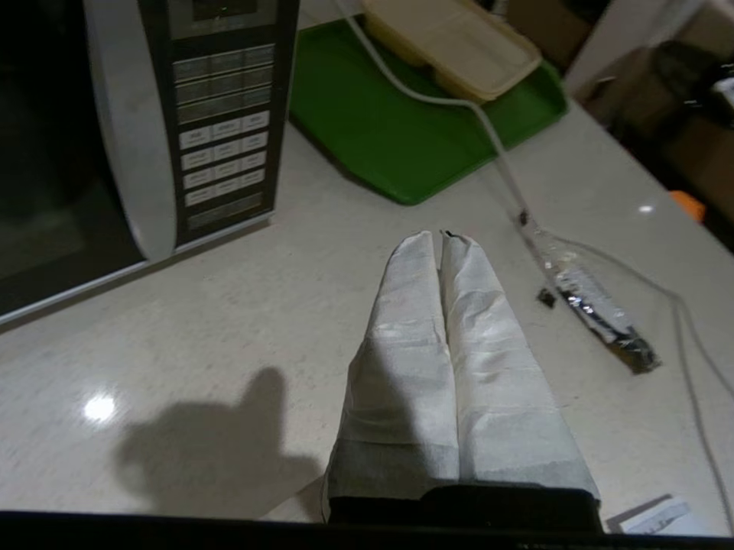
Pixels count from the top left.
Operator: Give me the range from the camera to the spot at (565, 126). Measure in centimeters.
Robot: Around 68 centimetres.
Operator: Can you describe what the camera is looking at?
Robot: The view looks down on a pale, shiny counter with a microwave on the left and a green tray holding a cream container at the back. A white cable runs across the right side near a crumpled clear wrapper with something dark in it. Two fabric-covered gripper fingers reach in from the bottom edge, and a shadow falls on the counter to their left.
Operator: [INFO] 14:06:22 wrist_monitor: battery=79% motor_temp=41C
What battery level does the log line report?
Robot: The log line reports a battery level of 79%.
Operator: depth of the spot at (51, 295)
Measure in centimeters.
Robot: Around 36 centimetres.
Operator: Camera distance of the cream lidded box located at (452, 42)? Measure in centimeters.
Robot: Around 71 centimetres.
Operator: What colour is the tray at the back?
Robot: The tray is green.
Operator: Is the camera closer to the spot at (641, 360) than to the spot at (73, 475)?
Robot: No.
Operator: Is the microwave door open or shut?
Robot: It looks shut.
